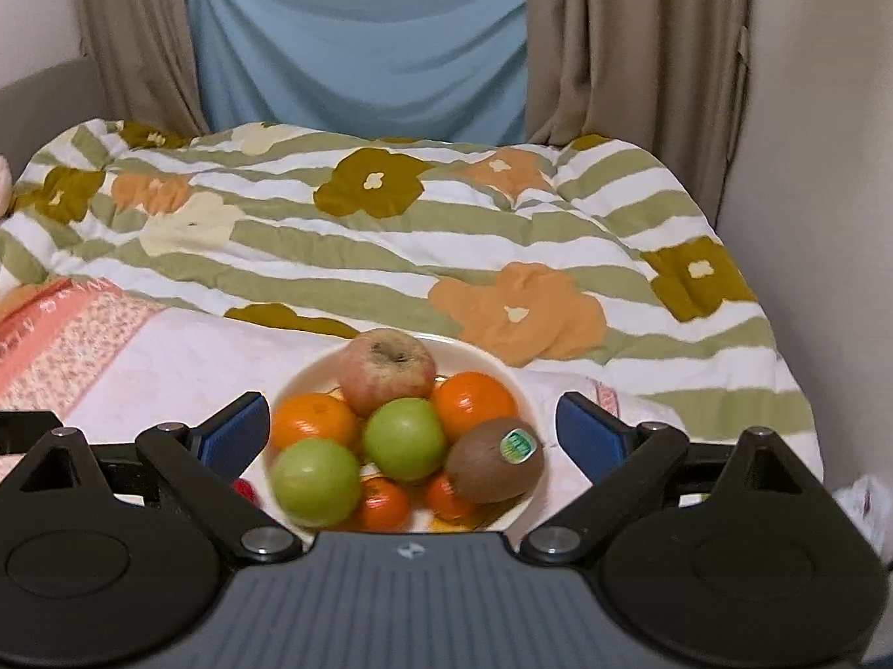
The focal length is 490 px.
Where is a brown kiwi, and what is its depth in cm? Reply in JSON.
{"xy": [494, 463], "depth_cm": 25.6}
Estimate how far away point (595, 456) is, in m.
0.11
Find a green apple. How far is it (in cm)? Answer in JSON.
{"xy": [403, 436], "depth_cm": 27.6}
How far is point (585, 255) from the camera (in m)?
0.81
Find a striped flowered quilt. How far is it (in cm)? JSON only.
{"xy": [574, 259], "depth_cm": 80.4}
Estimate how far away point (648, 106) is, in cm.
111.0
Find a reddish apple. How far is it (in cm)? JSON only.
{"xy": [385, 365], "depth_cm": 32.3}
